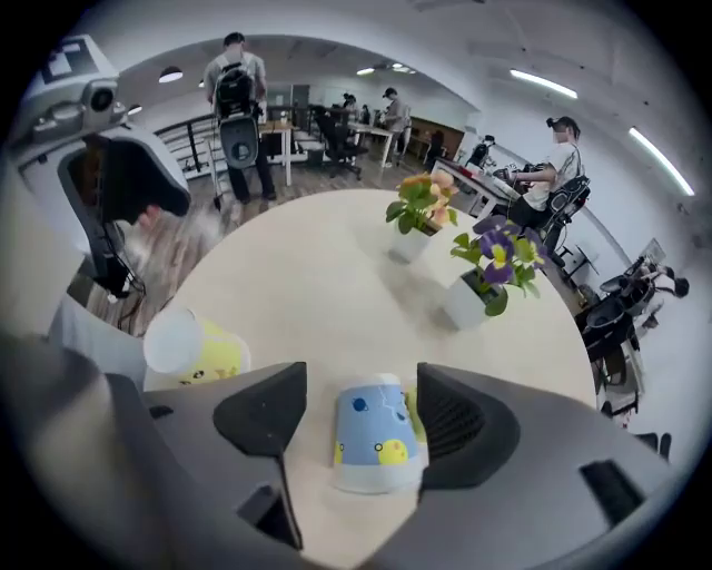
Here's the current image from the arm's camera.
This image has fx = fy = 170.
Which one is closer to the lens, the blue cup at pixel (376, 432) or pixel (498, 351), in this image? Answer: the blue cup at pixel (376, 432)
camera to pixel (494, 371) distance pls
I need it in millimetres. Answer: approx. 193 mm
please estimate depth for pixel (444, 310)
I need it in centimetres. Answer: approx. 24.5 cm
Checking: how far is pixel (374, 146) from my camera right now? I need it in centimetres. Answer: approx. 321.0 cm
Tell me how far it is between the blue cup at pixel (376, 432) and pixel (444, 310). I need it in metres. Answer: approx. 0.204 m
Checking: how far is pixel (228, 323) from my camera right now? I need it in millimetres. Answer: approx. 170 mm
